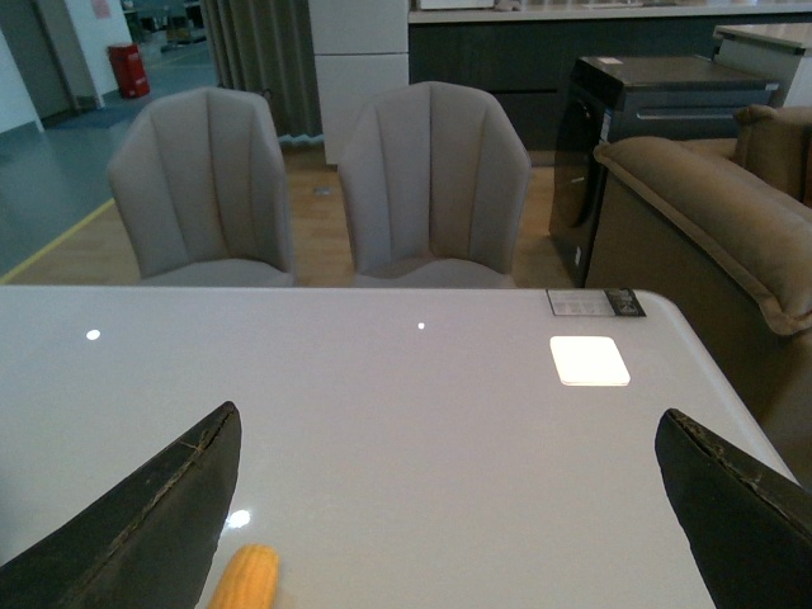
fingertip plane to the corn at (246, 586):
14.3 centimeters
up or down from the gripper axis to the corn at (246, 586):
down
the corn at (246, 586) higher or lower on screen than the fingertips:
lower
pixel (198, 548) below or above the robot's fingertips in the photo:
below
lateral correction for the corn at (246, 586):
12.7 centimeters to the left
